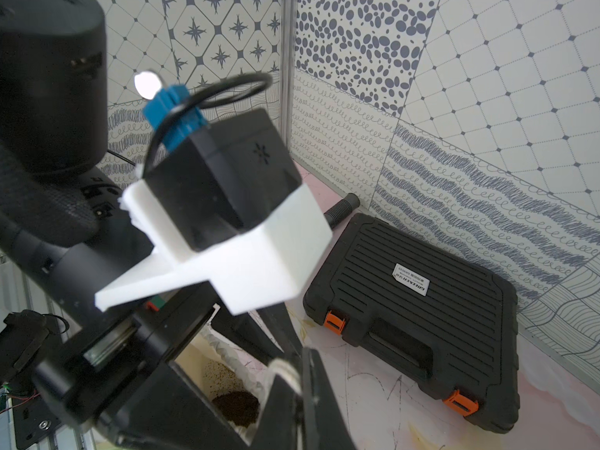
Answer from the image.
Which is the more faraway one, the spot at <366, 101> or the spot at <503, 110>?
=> The spot at <366, 101>.
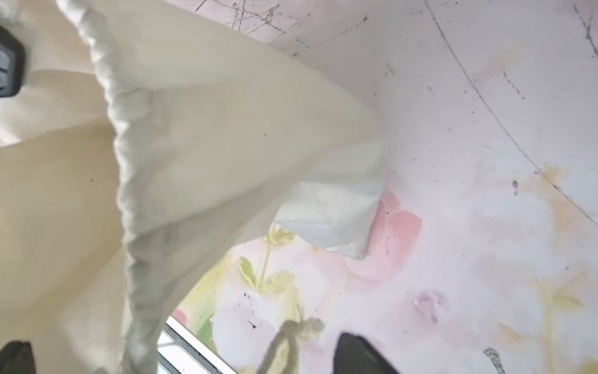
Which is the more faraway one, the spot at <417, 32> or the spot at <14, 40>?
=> The spot at <417, 32>.
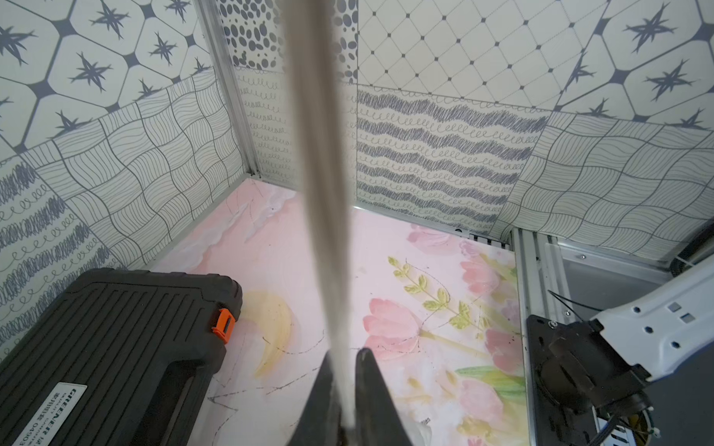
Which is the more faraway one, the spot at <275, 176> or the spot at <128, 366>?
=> The spot at <275, 176>.
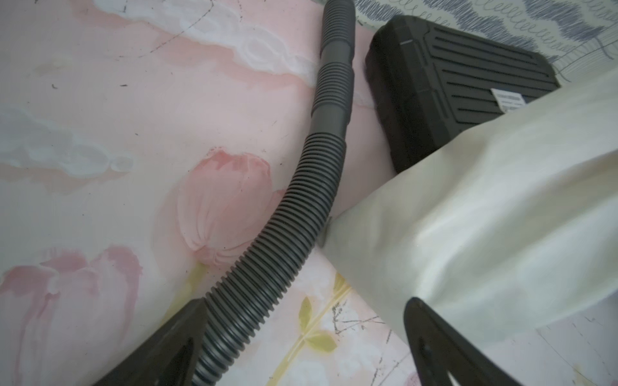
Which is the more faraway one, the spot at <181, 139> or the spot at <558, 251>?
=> The spot at <181, 139>.
